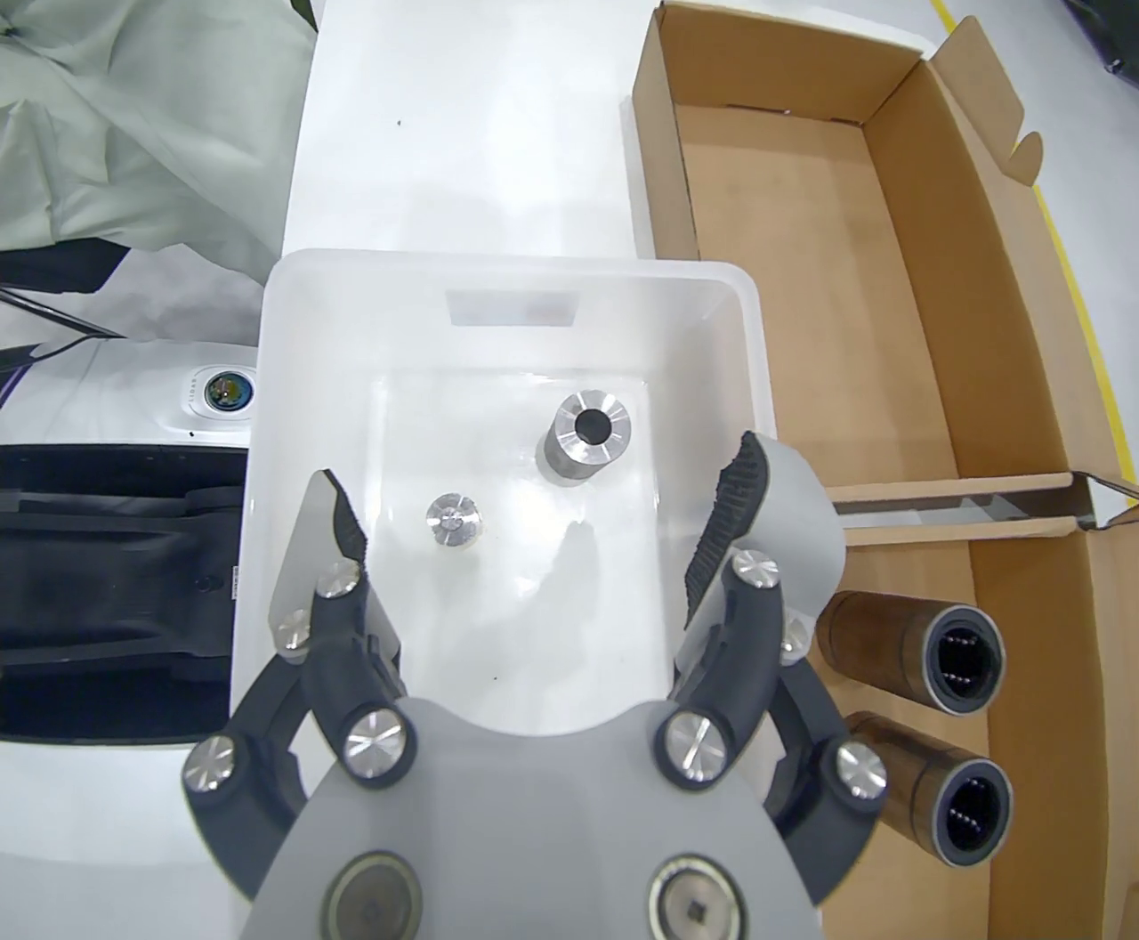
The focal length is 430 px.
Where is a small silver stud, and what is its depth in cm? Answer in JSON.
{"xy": [454, 519], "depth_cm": 19.0}
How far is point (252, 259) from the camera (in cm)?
45.7
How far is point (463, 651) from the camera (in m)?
0.23
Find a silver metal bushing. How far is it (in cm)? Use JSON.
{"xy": [585, 434], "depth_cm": 21.1}
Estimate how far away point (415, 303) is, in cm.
19.3
